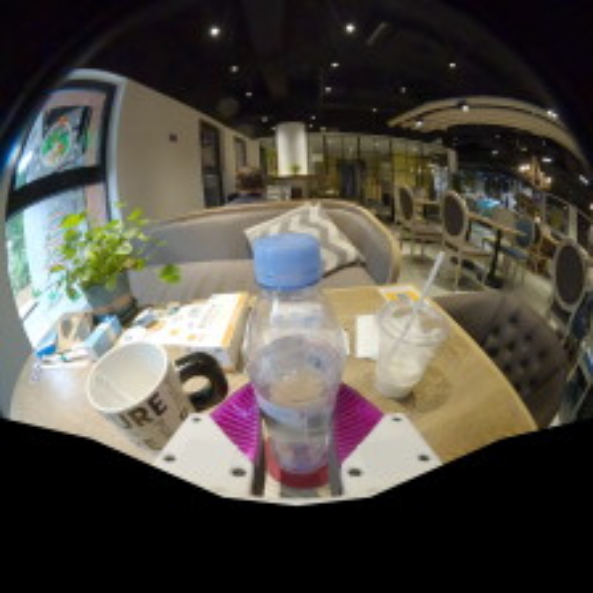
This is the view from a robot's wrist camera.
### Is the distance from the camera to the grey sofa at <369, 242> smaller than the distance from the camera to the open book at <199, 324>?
No.

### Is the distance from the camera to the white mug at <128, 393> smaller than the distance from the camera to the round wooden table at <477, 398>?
Yes.

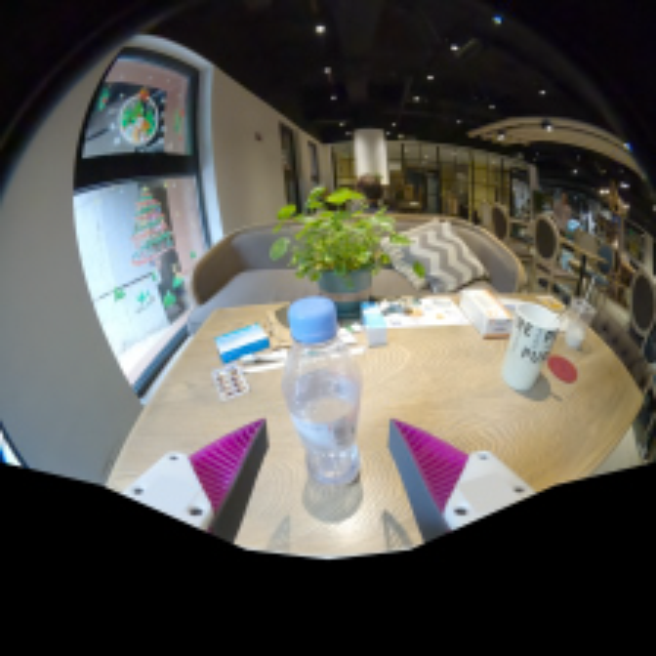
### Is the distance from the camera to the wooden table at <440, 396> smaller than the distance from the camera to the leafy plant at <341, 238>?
Yes.

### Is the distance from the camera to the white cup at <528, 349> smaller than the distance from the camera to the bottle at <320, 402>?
No.

